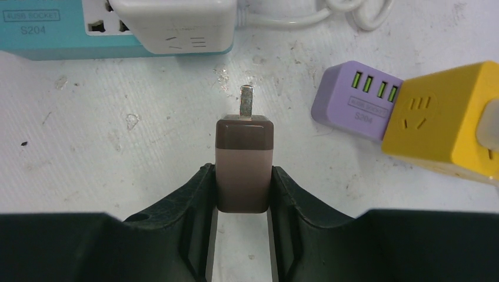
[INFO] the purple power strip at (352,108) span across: 6 centimetres.
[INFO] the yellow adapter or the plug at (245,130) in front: The plug.
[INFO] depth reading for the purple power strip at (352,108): 19 centimetres.
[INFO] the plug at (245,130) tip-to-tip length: 6 centimetres.
